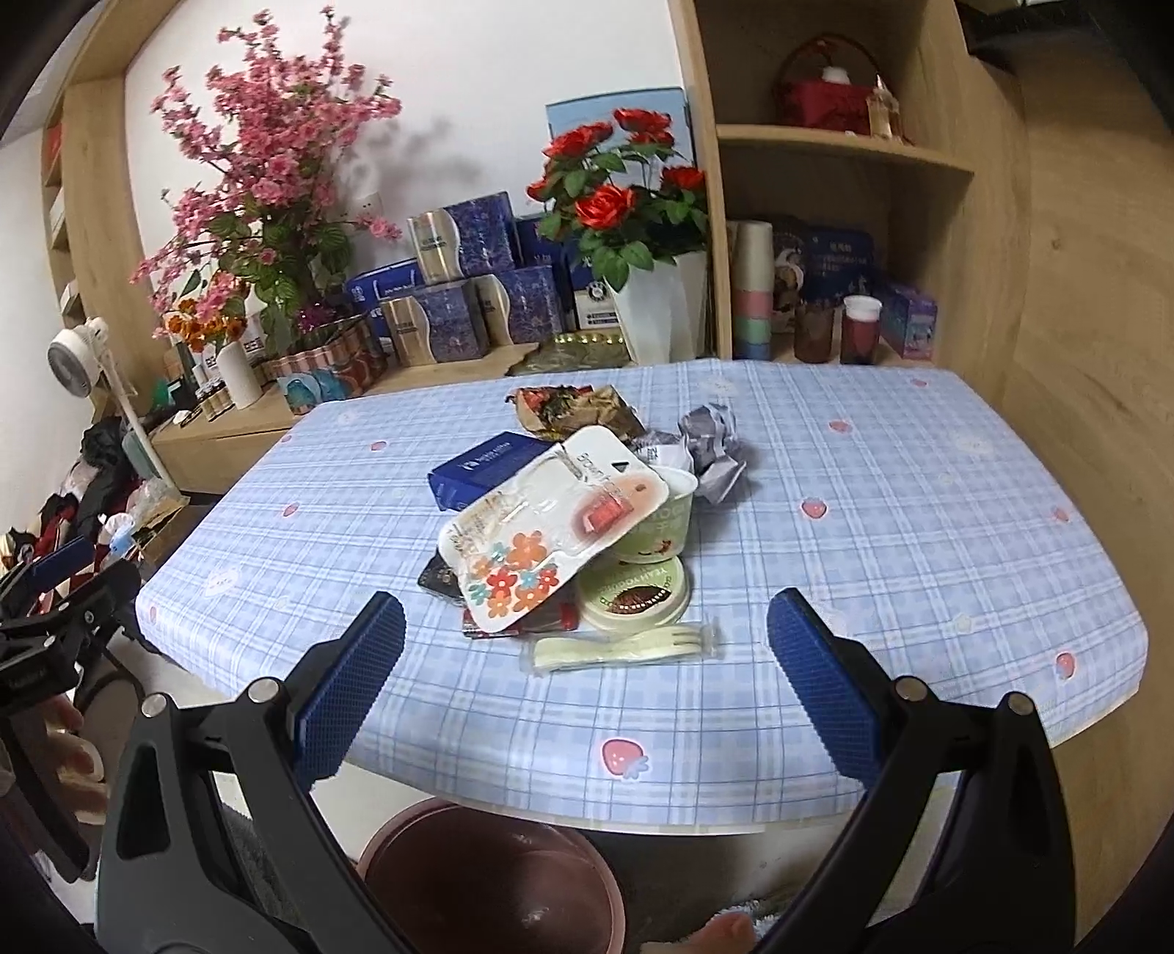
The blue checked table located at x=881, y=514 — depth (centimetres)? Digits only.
35.7

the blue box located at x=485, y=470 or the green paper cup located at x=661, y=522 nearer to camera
green paper cup

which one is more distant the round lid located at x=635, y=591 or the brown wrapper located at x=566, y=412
brown wrapper

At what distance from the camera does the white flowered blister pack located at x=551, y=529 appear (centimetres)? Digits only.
32.2

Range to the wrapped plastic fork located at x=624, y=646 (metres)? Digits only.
0.286

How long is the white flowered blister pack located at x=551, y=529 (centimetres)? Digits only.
16.8

